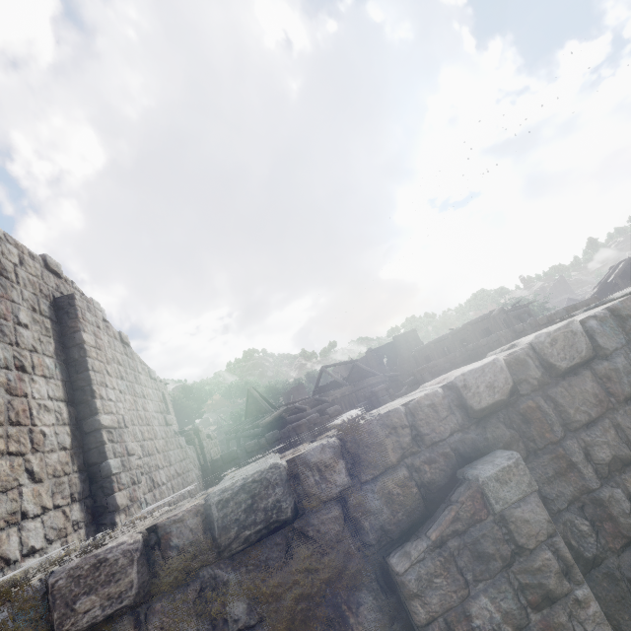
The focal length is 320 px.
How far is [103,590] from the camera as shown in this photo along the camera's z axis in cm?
216

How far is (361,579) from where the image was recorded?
95.9 inches

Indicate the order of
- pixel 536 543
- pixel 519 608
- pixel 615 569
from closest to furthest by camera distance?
pixel 519 608
pixel 536 543
pixel 615 569

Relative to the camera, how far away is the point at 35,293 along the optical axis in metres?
6.76

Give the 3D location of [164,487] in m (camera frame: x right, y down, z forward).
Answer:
(-4.73, 5.38, 9.87)

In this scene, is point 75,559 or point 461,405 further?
point 461,405

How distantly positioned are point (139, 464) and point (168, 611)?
7862 mm

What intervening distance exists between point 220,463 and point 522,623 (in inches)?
599

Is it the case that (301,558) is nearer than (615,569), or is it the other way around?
(301,558)

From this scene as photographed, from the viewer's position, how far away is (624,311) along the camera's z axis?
3.60 m

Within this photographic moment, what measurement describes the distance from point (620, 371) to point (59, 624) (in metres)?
5.27

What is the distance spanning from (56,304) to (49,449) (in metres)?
3.51

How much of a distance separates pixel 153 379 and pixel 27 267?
6.68m

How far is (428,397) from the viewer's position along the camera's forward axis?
299cm

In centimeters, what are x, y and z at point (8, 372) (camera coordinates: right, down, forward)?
(-512, 95, 526)

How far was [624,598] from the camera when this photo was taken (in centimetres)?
263

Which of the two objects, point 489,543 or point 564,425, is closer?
point 489,543

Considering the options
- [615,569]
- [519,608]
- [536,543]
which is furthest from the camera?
[615,569]

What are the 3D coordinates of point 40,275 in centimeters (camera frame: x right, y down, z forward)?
(-629, -91, 722)

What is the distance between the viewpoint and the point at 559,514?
279 cm

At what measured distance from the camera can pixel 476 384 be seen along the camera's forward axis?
9.80ft

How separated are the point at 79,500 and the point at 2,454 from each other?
189cm

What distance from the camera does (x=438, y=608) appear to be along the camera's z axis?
7.14 feet
